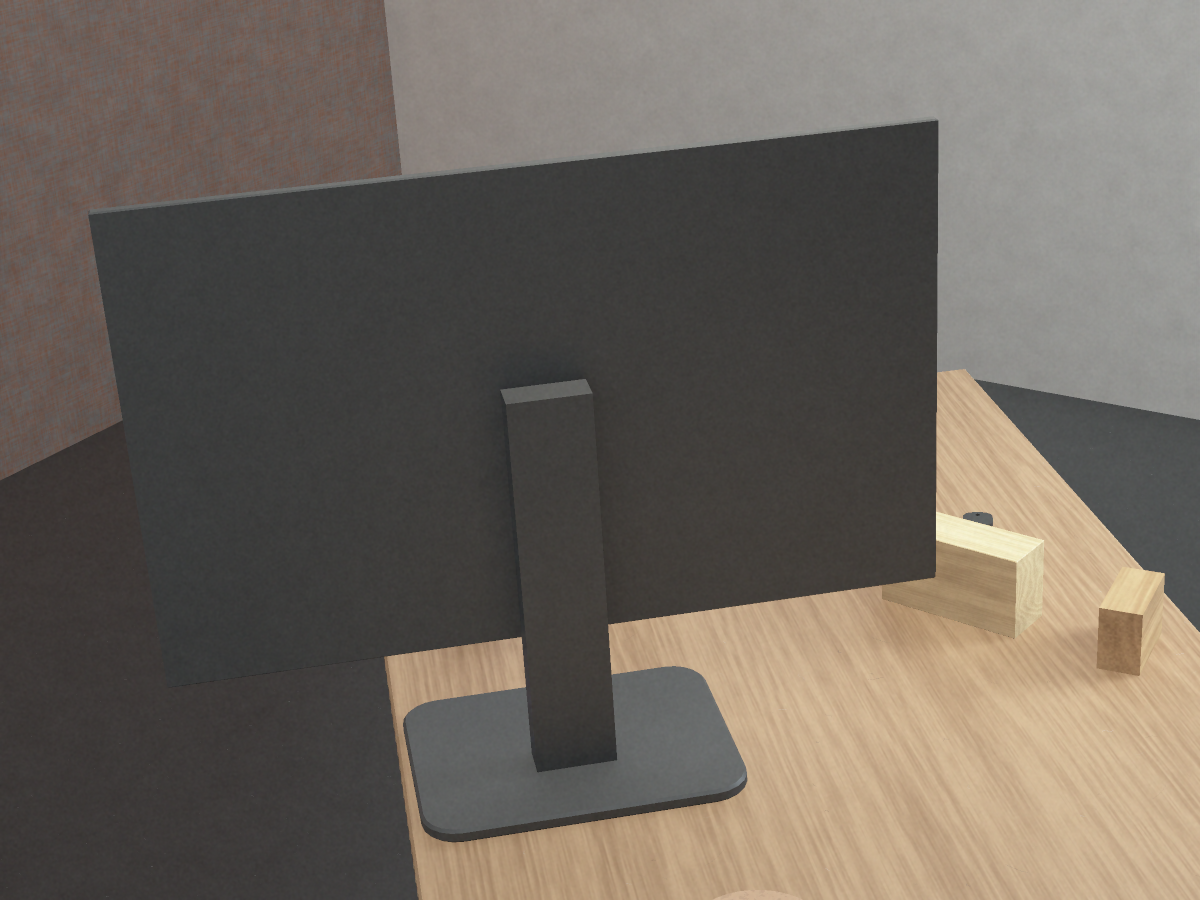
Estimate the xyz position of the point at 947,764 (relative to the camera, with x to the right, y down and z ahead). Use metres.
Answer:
(0.234, 0.212, 1.403)

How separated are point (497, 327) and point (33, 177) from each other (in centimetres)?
297.4

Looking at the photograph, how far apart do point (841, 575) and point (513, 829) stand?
11.06 inches

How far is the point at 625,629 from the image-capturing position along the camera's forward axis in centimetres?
159.9

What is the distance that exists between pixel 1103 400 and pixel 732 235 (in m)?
2.983

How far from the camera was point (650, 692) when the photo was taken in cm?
149.2

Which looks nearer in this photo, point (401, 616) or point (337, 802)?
point (401, 616)

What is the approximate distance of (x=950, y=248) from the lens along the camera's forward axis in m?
4.213

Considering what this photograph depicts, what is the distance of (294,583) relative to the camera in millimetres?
1347

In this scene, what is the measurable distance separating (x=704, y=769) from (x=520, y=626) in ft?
0.514

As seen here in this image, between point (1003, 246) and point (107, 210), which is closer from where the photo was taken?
point (107, 210)

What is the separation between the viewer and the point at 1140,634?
1478mm

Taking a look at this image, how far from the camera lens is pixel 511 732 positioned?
145.4 centimetres

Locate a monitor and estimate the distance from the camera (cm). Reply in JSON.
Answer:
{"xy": [532, 434], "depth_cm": 130.7}

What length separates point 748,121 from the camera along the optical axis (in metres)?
4.372

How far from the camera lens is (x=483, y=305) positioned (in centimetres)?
129.5

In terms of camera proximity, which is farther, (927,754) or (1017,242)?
(1017,242)

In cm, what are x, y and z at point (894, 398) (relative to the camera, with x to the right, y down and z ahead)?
(19.4, -3.4, 137.4)
